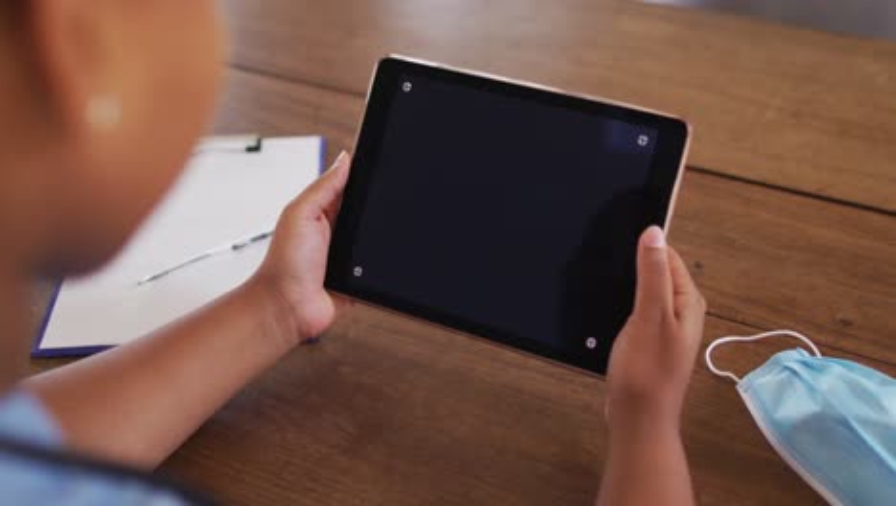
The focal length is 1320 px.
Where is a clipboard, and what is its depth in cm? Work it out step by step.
Pixel: (200, 232)
Opposite edges: (31, 355), (318, 137)
Apparent span = √((318 − 31)² + (355 − 137)²) = 360 px
True span ≈ 30.6 cm
Depth = focal length × true span / apparent span = 1320 × 30.6 / 360 = 112.2 cm
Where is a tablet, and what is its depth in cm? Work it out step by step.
Pixel: (502, 207)
Opposite edges: (349, 184), (667, 227)
Apparent span = √((667 − 349)² + (227 − 184)²) = 321 px
True span ≈ 23.8 cm
Depth = focal length × true span / apparent span = 1320 × 23.8 / 321 = 97.9 cm
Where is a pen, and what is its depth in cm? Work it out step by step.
Pixel: (207, 255)
Opposite edges: (138, 282), (272, 230)
Apparent span = √((272 − 138)² + (282 − 230)²) = 144 px
True span ≈ 12.0 cm
Depth = focal length × true span / apparent span = 1320 × 12.0 / 144 = 110.0 cm
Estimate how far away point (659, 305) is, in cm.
92.6
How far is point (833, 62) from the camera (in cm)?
128.0
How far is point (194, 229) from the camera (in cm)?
112.7
